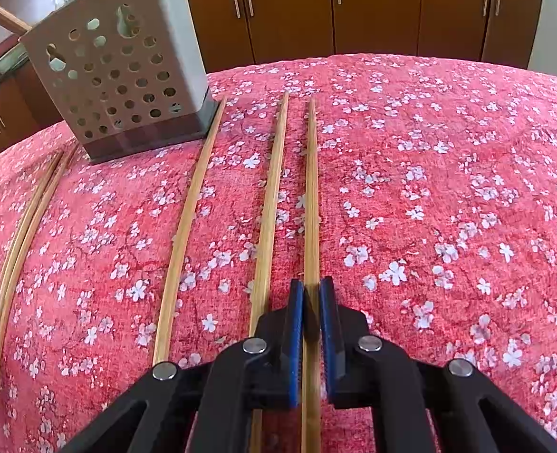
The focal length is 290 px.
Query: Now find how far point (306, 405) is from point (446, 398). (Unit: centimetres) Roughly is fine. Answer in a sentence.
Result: The distance separating point (446, 398) and point (306, 405) is roughly 6 centimetres.
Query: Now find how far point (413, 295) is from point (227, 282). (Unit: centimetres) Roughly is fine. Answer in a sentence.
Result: The distance separating point (227, 282) and point (413, 295) is roughly 8 centimetres.
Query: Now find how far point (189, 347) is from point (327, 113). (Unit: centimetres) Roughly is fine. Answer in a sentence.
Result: The distance separating point (327, 113) and point (189, 347) is roughly 18 centimetres.
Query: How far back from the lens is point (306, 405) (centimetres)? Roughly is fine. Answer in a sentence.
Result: From where the picture was taken, point (306, 405) is about 9 centimetres away.
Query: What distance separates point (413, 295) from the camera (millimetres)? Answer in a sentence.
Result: The range from the camera to point (413, 295) is 111 millimetres.
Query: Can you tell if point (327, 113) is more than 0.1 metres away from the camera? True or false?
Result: True.
